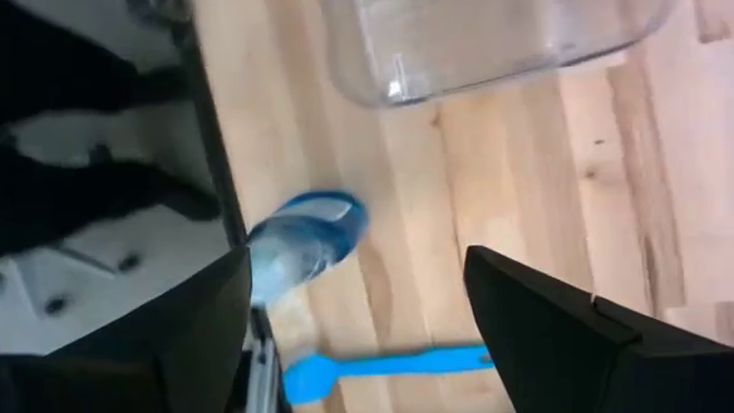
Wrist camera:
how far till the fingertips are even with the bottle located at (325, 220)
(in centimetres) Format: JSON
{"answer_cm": 14.2}
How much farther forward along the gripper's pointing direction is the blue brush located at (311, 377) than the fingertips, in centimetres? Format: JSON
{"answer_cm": 18.8}
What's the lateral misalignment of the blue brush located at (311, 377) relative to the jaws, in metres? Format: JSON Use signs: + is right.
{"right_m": -0.027}
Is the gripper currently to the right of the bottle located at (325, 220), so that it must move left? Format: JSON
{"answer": true}
